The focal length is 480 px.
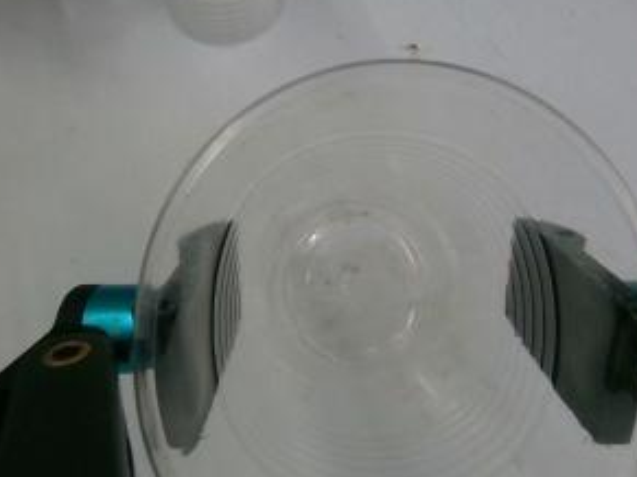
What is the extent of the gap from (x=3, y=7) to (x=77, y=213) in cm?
15.5

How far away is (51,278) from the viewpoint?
8.87 inches

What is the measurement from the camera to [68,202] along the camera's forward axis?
24.0cm

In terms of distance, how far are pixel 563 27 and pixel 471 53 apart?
0.065 meters

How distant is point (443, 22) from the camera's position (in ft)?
0.952

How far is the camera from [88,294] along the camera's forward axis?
0.278 ft

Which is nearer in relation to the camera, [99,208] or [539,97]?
[99,208]

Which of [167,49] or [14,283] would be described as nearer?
[14,283]

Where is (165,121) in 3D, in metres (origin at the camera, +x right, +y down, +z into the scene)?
(-0.083, -0.064, 0.259)

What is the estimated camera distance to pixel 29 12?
28.7 cm

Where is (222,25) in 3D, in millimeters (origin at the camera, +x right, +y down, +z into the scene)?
(-54, -121, 267)

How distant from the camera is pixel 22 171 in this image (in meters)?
0.246

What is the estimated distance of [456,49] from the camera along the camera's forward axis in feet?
0.927

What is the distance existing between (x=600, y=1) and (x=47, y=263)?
36.1cm

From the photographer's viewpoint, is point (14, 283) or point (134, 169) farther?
point (134, 169)

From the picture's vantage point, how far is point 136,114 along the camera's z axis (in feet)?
0.854

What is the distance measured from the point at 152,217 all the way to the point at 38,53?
132 mm
